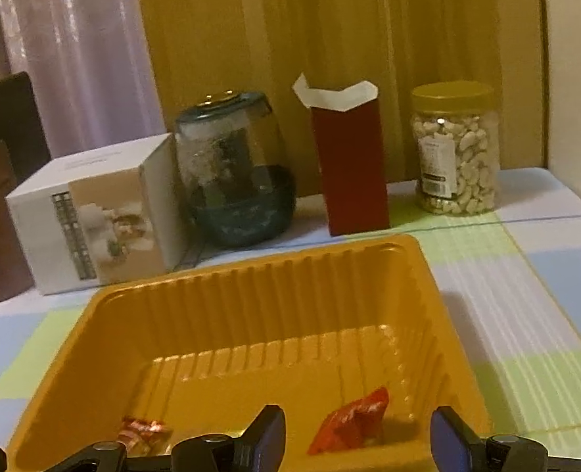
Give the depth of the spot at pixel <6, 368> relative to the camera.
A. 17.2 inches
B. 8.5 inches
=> A. 17.2 inches
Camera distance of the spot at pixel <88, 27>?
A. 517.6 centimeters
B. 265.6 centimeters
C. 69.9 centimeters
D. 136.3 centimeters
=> D. 136.3 centimeters
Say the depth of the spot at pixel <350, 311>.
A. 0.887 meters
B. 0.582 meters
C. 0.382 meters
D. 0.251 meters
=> C. 0.382 meters
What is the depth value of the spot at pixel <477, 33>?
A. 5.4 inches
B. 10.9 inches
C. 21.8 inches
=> C. 21.8 inches
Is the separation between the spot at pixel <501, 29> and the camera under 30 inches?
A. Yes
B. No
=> A. Yes
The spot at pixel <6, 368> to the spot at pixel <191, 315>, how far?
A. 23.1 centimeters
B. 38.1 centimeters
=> A. 23.1 centimeters
